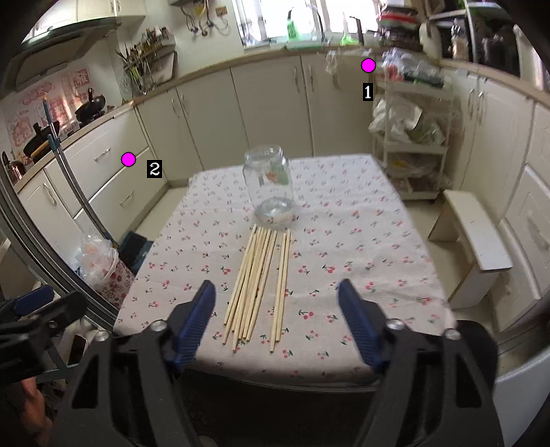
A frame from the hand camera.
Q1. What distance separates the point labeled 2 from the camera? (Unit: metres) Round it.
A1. About 1.07 m.

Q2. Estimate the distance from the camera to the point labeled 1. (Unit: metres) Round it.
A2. About 0.63 m.

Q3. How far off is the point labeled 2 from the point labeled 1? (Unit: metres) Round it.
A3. About 1.44 m.

